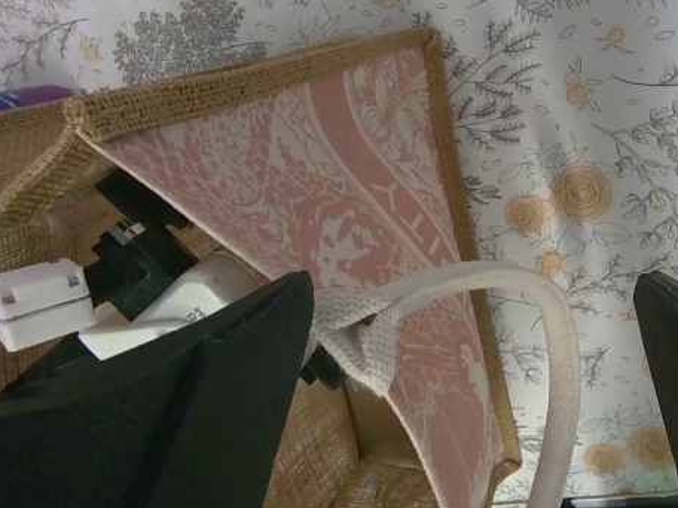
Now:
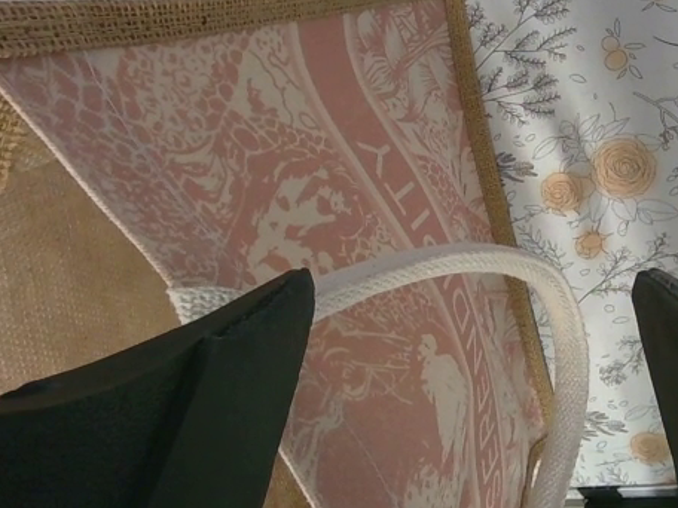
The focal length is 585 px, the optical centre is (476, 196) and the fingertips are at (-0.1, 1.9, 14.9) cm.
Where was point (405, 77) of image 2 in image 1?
[393, 122]
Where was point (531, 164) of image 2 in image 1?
[496, 187]
